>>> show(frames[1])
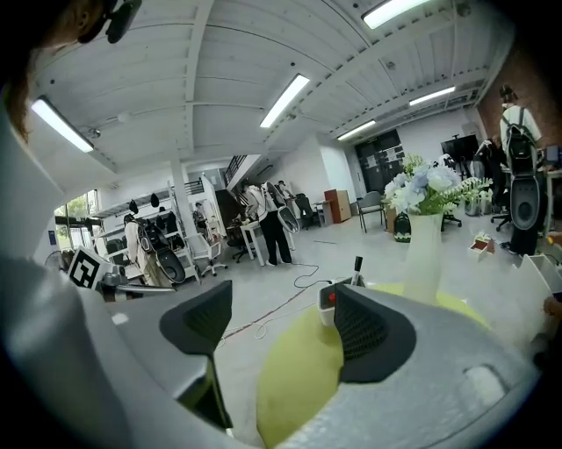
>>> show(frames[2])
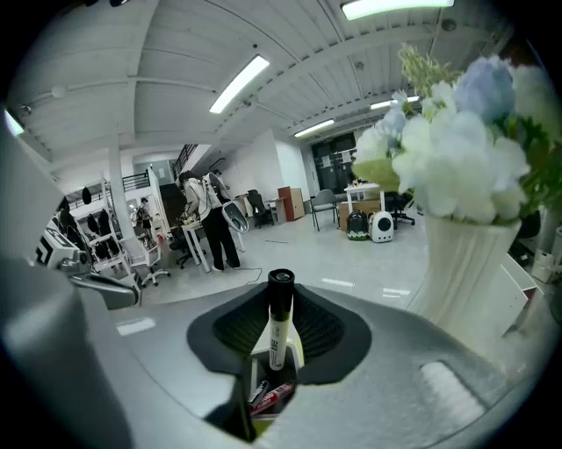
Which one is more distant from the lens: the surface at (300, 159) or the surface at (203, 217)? The surface at (300, 159)
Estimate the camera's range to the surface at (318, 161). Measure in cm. Around 468 centimetres
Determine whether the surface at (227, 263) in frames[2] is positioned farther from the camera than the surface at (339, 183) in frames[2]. No
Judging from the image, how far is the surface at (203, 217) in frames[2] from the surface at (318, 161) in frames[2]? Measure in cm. Around 451 centimetres
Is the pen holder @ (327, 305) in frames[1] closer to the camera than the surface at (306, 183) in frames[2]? Yes
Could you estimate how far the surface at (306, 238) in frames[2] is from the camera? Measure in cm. Around 234 centimetres
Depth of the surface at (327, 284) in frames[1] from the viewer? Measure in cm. Around 132 centimetres
